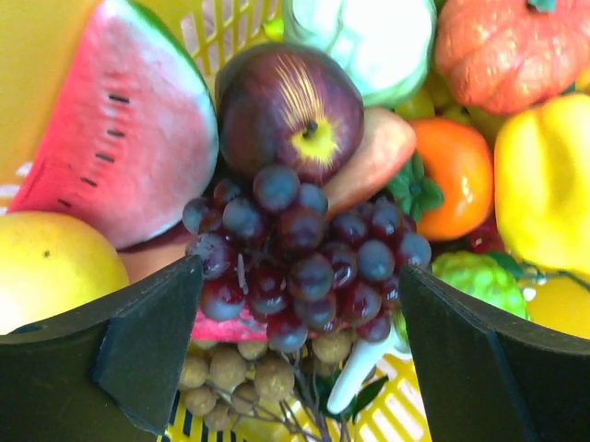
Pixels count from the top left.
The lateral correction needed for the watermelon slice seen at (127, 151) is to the left.
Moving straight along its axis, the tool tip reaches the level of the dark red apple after 2.2 in.
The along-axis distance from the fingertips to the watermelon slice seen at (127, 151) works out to 1.8 in.
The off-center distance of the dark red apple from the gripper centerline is 0.2 in to the left.
